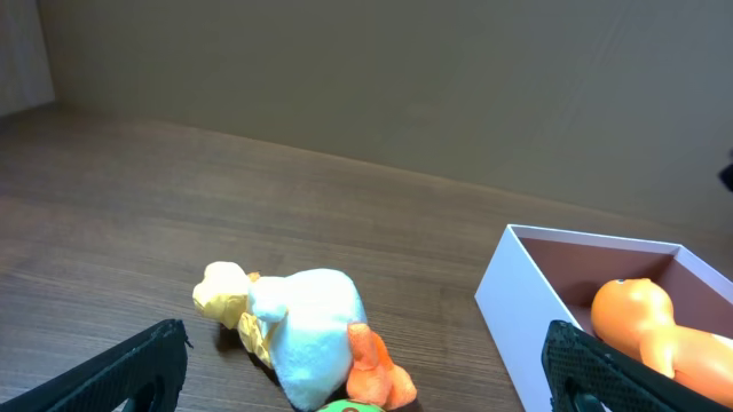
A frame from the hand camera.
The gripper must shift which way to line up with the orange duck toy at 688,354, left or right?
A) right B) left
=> A)
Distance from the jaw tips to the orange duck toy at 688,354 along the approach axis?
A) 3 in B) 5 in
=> B)
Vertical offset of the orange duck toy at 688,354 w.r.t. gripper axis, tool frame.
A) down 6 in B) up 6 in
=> A)
